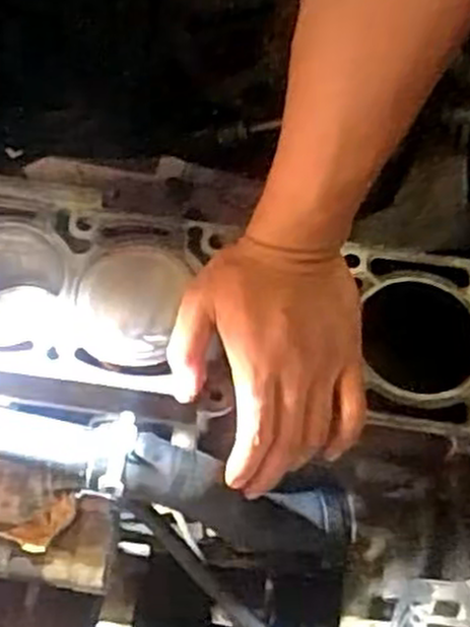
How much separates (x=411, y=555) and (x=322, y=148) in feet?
0.926

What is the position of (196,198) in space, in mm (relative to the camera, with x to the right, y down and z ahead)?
(-63, -183, 1289)

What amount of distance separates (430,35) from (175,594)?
0.661 m

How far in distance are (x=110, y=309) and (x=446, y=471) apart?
0.810 ft

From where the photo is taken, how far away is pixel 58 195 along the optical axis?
55.8 cm

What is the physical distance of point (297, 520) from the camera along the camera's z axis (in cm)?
57.0

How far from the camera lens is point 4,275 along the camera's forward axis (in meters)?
0.587

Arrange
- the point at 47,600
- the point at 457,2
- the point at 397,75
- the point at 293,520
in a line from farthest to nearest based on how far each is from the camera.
the point at 47,600, the point at 293,520, the point at 397,75, the point at 457,2

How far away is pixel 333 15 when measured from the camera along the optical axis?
0.366 m

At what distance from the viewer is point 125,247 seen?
0.549 m

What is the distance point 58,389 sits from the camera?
534mm

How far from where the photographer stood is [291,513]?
57.0 centimetres

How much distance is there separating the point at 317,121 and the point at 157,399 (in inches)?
8.70

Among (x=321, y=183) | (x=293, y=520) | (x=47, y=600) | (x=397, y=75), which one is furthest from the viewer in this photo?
(x=47, y=600)

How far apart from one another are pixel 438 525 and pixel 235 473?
0.149m

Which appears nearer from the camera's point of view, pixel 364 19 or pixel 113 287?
pixel 364 19

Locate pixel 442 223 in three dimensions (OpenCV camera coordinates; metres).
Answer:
(0.151, -0.065, 0.605)

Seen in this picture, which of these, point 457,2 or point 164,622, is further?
point 164,622

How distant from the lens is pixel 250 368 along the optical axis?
1.558 ft

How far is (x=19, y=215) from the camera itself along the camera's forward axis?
1.802 ft

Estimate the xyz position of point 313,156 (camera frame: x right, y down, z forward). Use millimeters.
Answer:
(41, -83, 434)

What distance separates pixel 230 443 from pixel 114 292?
12.8 cm

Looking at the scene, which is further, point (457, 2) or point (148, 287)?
point (148, 287)
